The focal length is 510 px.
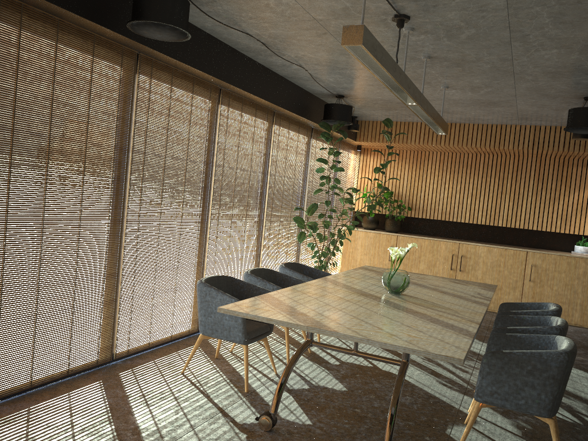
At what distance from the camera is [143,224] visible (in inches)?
207

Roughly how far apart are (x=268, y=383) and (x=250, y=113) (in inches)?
150

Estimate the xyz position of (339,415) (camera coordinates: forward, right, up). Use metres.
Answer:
(4.37, 0.39, -1.67)

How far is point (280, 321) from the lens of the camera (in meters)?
3.69

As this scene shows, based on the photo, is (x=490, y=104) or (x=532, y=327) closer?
(x=532, y=327)

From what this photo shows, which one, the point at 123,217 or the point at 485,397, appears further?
the point at 123,217

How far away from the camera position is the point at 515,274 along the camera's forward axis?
961 cm

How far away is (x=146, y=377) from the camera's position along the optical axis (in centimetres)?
480

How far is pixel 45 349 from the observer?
432 centimetres

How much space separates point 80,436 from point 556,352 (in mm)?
3434

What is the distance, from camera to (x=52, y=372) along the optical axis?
174 inches

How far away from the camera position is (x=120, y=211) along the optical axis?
16.2 ft

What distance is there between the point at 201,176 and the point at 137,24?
7.62 feet

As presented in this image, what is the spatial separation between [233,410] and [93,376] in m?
1.42

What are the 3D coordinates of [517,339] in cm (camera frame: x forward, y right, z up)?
(426, 187, -99)

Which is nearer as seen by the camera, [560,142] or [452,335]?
[452,335]

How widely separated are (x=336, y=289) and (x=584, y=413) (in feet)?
8.82

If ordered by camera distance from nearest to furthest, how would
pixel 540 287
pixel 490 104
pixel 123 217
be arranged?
pixel 123 217
pixel 490 104
pixel 540 287

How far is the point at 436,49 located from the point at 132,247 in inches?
147

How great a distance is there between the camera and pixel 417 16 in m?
4.44

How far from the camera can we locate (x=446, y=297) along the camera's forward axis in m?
5.40

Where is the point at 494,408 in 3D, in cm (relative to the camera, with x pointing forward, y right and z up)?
(488, 192, -180)

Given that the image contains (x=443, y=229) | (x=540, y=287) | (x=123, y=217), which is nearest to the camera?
(x=123, y=217)
